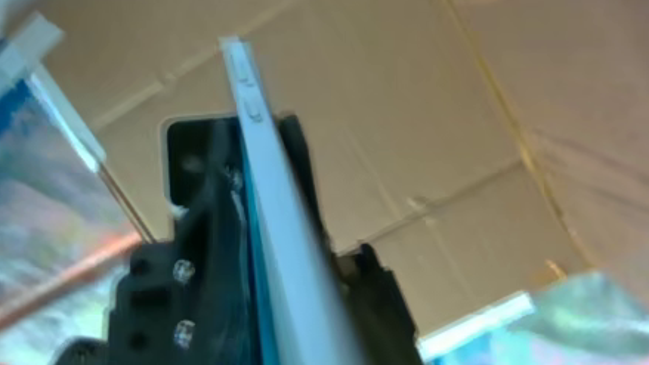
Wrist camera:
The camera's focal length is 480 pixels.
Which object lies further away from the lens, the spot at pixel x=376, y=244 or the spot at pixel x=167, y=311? the spot at pixel x=376, y=244
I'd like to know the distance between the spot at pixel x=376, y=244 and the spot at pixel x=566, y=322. about 350 millimeters
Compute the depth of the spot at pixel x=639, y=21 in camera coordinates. about 330 millimeters
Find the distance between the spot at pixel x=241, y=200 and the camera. about 100 millimeters
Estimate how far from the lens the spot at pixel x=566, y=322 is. about 851 millimeters
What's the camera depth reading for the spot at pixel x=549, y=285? about 826 millimeters
